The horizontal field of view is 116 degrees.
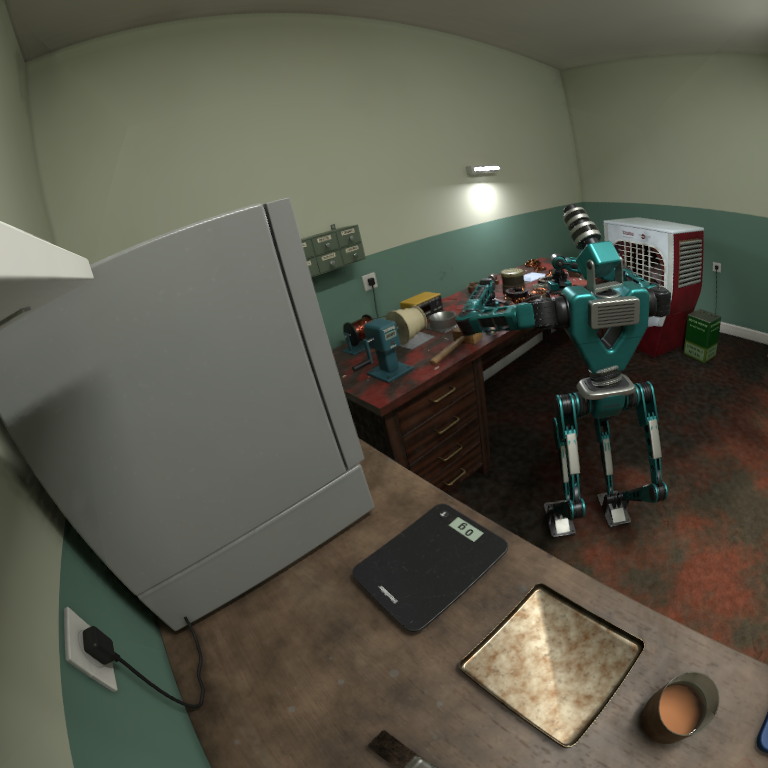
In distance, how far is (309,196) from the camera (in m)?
1.651

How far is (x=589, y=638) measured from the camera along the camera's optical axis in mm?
386

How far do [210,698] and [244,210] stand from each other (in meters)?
0.707

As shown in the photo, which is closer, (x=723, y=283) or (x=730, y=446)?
(x=730, y=446)

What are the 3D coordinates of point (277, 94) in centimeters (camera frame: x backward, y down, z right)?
(-138.0, -137.0, -50.4)

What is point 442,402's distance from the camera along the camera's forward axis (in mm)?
1575

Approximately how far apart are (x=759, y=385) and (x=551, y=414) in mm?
1774

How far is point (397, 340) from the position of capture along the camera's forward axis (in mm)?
1456

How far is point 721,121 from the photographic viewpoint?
1.698 m

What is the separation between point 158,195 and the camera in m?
1.238

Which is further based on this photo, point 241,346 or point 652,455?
point 652,455

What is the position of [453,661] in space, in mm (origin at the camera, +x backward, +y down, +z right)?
(-418, 381, 96)

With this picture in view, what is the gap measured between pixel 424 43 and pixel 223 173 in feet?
5.300

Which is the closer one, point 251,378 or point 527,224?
point 251,378

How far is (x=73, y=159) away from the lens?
3.138 feet

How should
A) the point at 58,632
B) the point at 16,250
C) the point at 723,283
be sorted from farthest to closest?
the point at 723,283 > the point at 58,632 > the point at 16,250

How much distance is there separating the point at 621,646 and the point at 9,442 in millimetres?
892

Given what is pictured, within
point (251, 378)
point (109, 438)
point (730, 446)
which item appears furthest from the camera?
point (730, 446)

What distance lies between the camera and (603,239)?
326.5 cm

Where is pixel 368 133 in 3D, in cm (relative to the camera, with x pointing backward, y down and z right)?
(-172.5, -134.1, -8.3)

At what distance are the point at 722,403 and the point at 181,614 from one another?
2949 millimetres

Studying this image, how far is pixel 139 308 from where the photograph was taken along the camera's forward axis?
0.378 meters

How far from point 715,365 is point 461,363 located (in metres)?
2.408
